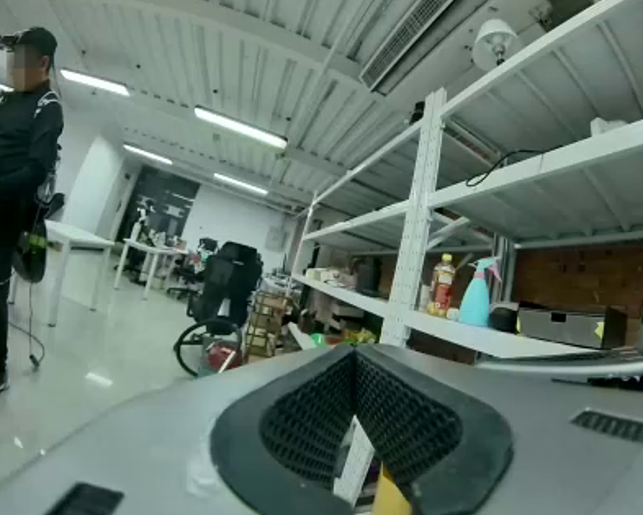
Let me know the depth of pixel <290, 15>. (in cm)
Approximately 140.0 centimeters.
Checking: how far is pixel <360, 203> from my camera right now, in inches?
About 92.4 inches.
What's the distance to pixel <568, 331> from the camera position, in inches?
13.2 inches from the camera.
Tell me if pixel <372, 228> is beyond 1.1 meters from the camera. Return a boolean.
True
